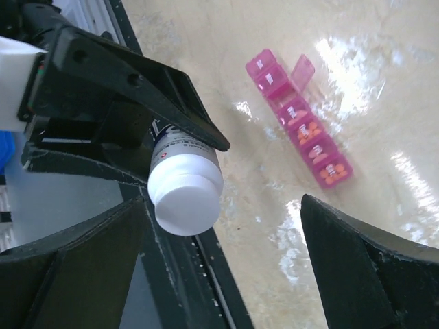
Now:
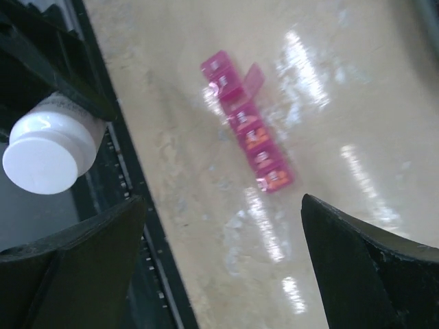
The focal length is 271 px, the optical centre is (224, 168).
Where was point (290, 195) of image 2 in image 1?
[350, 189]
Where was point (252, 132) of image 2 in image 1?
[303, 127]
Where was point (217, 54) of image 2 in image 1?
[261, 53]
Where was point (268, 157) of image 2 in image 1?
[322, 151]
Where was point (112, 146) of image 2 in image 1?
hidden
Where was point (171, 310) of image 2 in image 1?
[226, 319]
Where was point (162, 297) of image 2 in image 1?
[216, 305]
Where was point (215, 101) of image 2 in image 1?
[262, 100]
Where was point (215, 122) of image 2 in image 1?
[263, 121]
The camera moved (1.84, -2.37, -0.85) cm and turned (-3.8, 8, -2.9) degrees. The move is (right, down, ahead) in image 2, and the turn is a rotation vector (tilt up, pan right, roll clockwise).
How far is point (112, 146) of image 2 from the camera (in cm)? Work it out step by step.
Match in image 1: hidden, so can't triangulate
Depth by eye ≈ 44.9 cm
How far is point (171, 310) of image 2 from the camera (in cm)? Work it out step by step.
Match in image 1: (226, 319)
Lens distortion: small
Corrected for the turn = (226, 319) rotated by (3.8, -8, 2.9) degrees = (181, 297)
Parallax in y = 297 - 310 = -13 px
Pixels from centre = 297 - 168 = 129 px
Depth = (focal length · move down - pixels from centre · move ahead) / parallax = (271 · (-2.37) - 129 · (-0.85)) / (-13) = (-642.27 - (-109.65)) / (-13) = -532.62 / (-13) = 41.0 cm
